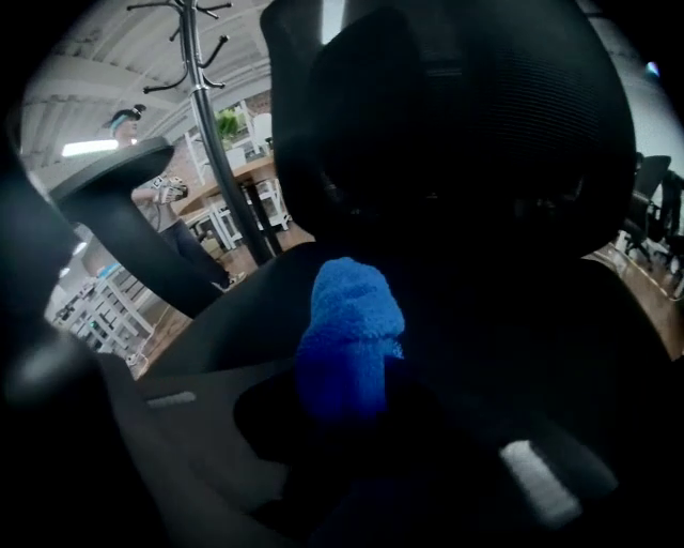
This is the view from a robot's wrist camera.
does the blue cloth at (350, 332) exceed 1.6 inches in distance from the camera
Yes.
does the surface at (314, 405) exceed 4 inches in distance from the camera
No.
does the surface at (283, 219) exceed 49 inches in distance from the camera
Yes.
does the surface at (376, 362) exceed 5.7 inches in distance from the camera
No.
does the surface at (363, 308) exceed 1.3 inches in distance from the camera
Yes.
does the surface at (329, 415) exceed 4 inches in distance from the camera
No.
